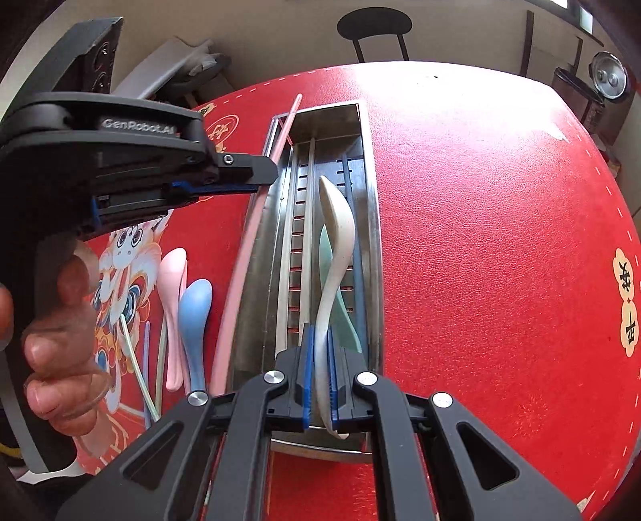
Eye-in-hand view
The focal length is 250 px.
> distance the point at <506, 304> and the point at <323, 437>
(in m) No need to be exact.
0.16 metres
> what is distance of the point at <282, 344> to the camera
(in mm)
175 millimetres
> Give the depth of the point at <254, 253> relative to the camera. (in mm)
180 millimetres
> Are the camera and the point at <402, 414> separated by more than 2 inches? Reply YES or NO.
YES
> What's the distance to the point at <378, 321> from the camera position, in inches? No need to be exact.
5 inches
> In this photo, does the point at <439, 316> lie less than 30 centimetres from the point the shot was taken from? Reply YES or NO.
YES
